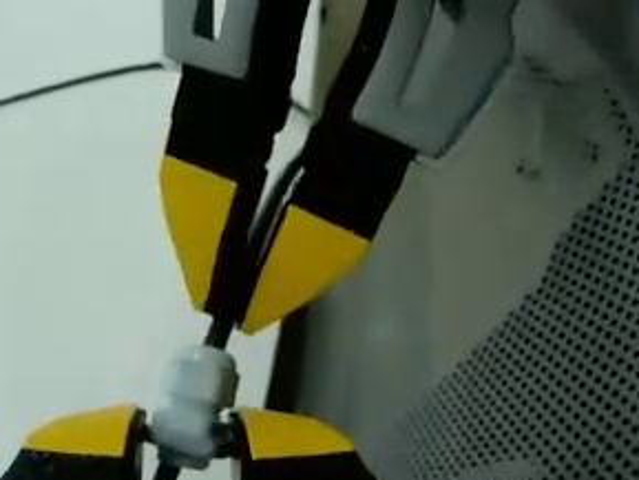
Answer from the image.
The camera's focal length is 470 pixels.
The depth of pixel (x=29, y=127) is 35 centimeters.
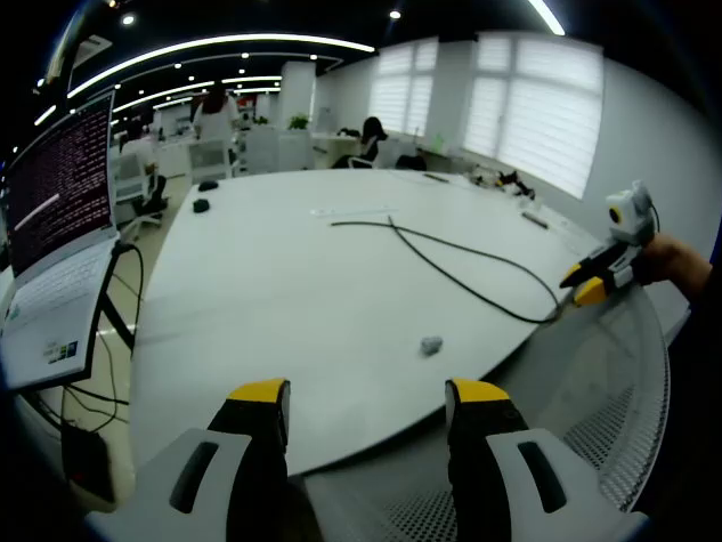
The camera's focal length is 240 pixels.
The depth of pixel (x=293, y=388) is 26 centimeters.
